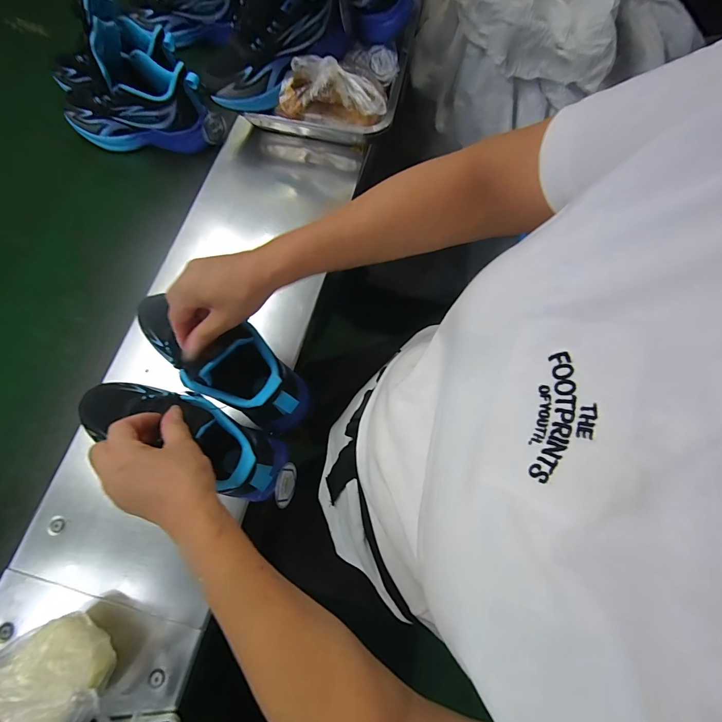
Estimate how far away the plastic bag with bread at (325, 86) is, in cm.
52.2
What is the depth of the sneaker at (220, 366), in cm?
41.0
